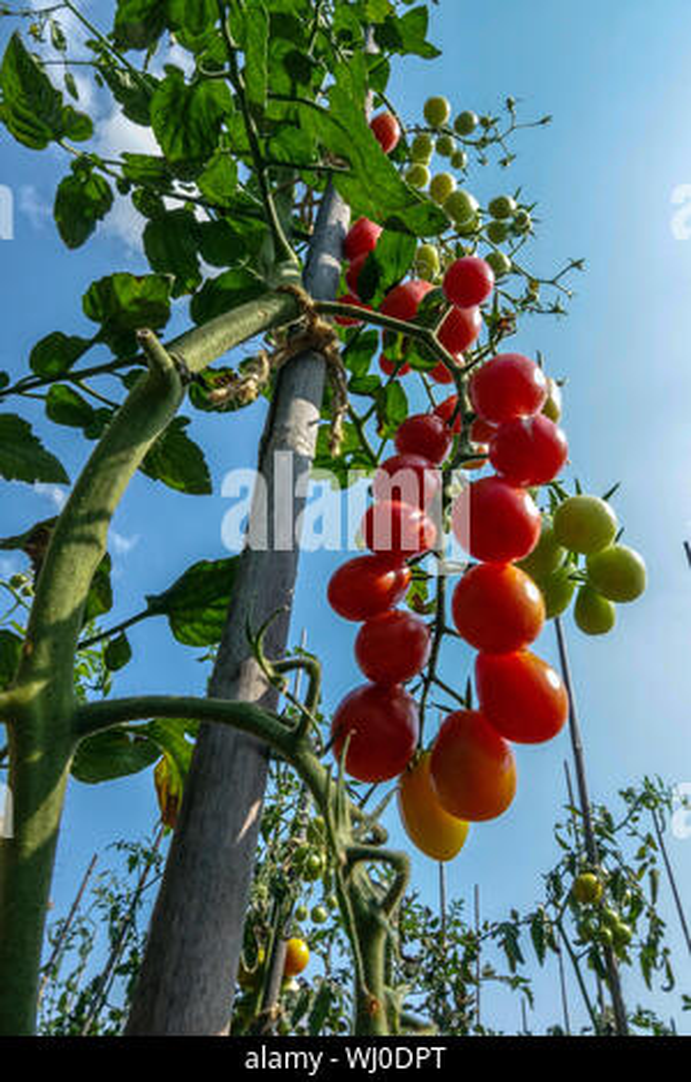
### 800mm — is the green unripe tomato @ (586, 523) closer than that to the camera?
Yes

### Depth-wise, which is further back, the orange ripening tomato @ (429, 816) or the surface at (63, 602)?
orange ripening tomato @ (429, 816)

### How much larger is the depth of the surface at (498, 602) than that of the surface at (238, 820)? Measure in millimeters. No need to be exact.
41

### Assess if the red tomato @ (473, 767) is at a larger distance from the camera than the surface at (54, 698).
Yes

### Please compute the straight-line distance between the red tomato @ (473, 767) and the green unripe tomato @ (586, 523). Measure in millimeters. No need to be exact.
109

